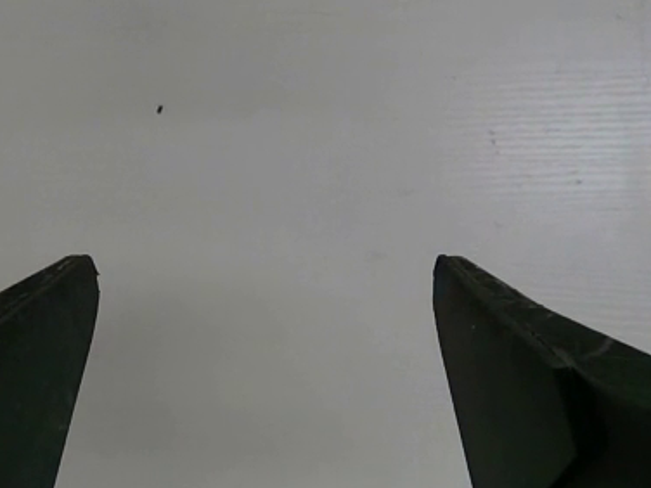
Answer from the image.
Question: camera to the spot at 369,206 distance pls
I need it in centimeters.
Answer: 34.4 centimeters

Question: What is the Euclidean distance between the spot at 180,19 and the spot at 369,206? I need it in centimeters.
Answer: 14.1 centimeters

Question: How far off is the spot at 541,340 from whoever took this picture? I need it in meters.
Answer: 0.095 meters

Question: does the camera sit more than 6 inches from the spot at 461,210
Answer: Yep

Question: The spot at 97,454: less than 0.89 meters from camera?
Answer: Yep

